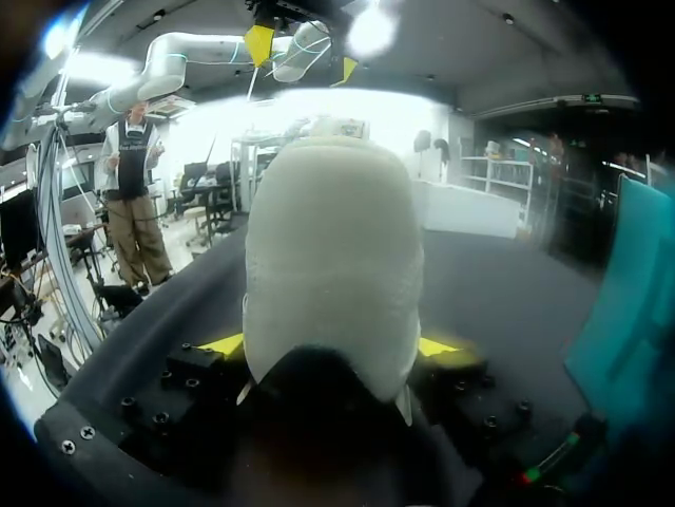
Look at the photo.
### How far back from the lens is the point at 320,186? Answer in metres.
About 0.060m from the camera.

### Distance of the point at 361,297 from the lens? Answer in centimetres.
6.3cm or so.

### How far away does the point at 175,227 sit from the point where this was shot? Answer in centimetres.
Approximately 330.3cm.

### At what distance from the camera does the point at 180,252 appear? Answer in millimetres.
It's 2244mm away.

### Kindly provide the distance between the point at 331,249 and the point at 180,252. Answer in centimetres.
Close to 282.3cm.

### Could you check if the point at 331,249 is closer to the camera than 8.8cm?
yep

